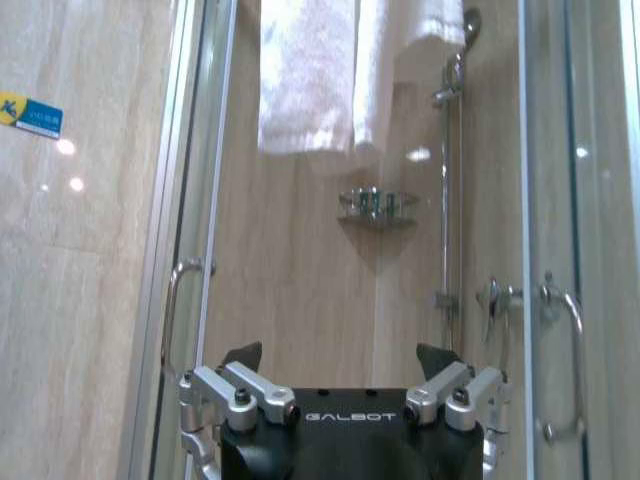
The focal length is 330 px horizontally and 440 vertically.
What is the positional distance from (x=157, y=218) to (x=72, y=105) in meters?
0.302

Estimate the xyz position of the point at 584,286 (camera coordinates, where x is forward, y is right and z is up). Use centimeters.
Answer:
(43.2, 34.6, -4.0)

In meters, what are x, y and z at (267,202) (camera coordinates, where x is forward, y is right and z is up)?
(1.128, -0.196, 0.113)

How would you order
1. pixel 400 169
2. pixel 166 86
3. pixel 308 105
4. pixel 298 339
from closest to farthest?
pixel 308 105 → pixel 166 86 → pixel 298 339 → pixel 400 169

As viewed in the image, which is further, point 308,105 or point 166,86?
point 166,86

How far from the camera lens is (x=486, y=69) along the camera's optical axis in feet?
3.386

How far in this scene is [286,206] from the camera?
1162 mm

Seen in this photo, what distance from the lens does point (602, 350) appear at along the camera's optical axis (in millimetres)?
411

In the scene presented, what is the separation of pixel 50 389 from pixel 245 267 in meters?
0.537

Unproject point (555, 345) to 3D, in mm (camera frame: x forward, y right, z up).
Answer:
(431, 307, -99)

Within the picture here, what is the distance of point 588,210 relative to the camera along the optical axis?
43.8cm

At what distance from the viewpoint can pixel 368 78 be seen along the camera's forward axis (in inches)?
13.22

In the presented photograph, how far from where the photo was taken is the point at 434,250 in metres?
1.120

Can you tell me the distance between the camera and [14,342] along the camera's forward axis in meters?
0.754

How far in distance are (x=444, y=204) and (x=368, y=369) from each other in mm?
557

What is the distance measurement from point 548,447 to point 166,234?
0.872 m

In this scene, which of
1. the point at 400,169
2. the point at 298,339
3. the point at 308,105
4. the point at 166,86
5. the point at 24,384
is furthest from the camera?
the point at 400,169

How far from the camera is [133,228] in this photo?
898mm

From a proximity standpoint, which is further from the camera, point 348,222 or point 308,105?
point 348,222

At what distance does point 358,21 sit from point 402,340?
3.155 feet

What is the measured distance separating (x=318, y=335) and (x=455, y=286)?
48.6cm

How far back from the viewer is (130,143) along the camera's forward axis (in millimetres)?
914

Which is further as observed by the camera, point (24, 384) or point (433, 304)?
point (433, 304)
